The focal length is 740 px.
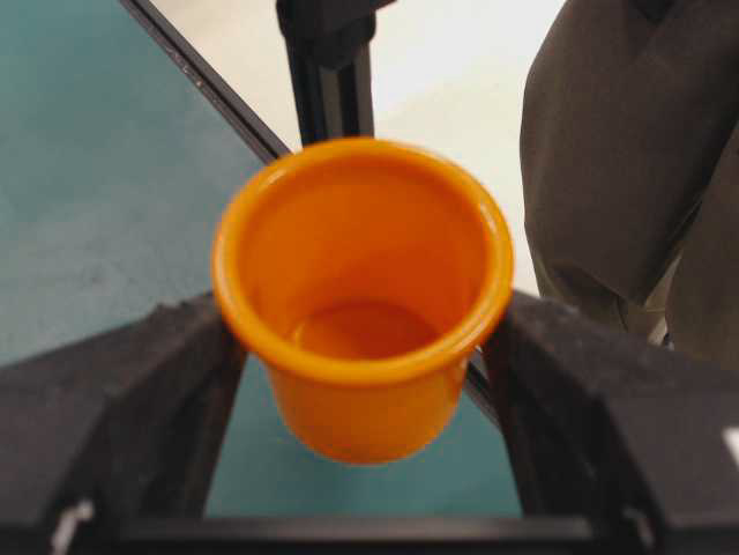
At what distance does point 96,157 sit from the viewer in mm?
321

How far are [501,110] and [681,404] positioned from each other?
4.200ft

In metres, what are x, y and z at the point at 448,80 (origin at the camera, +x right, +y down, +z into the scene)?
(0.173, -0.360, 1.376)

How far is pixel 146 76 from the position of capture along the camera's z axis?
0.353m

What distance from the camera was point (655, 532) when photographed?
0.084 meters

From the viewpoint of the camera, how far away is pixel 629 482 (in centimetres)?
8.9

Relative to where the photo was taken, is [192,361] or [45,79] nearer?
[192,361]

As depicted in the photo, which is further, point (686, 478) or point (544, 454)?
point (544, 454)

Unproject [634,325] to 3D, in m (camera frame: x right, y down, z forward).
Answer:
(0.299, 0.057, 0.788)

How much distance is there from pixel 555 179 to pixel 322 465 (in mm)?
422

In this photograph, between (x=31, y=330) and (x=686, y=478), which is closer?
(x=686, y=478)

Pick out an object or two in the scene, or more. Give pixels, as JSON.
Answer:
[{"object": "cup", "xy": [364, 295]}]

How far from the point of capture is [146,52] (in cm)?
36.3

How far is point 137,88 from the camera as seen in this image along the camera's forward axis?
34.9 centimetres

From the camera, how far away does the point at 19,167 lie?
32.1 cm

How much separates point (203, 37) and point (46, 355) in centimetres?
162.3

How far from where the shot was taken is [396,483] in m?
0.222

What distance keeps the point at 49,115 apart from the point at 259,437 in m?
0.202
